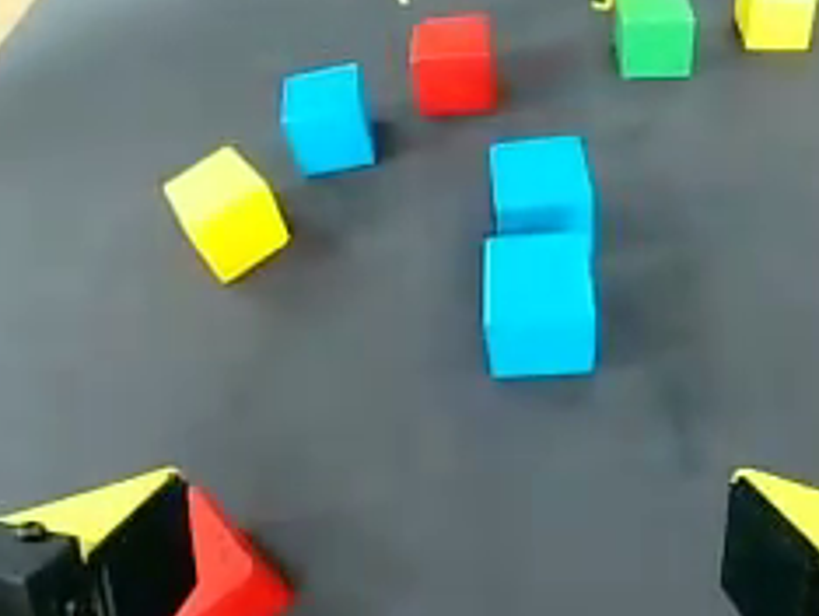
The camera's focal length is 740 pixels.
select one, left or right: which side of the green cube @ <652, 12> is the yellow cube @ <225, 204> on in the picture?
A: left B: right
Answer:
A: left
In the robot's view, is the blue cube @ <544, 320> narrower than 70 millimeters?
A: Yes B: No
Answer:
A: Yes
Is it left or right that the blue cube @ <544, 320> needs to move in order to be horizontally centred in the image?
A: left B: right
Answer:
A: left
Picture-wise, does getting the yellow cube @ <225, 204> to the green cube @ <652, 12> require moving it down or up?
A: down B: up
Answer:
B: up
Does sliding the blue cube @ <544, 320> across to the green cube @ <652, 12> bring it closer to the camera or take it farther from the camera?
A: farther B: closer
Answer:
A: farther
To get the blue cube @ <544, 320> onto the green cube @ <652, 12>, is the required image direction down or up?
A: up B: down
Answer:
A: up
